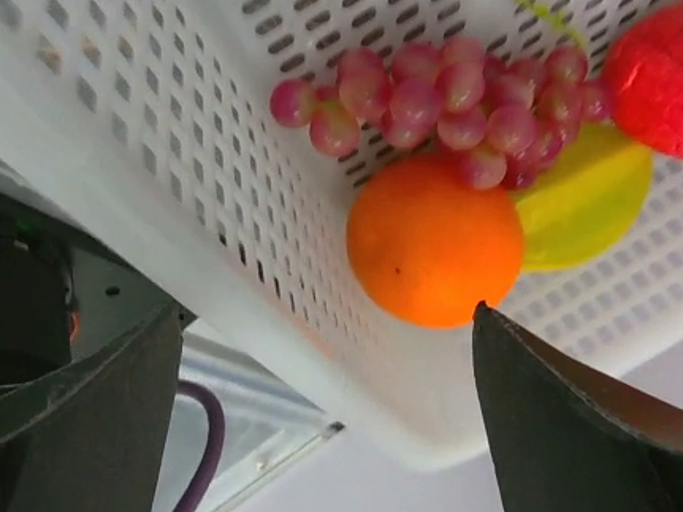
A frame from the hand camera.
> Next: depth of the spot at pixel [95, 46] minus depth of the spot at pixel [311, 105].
-9.6 cm
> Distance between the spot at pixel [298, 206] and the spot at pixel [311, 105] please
3.7 cm
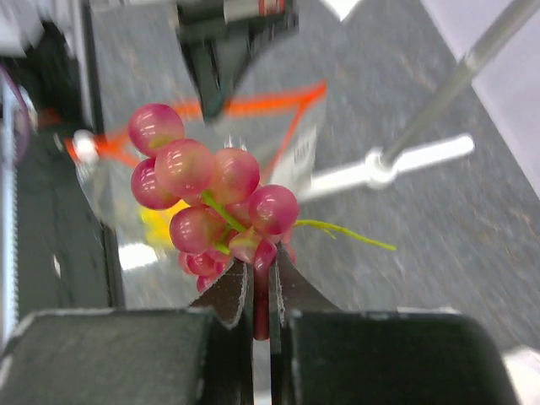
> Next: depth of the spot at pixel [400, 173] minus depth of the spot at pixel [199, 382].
53.5 cm
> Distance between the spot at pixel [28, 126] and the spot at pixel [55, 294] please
28.0 cm
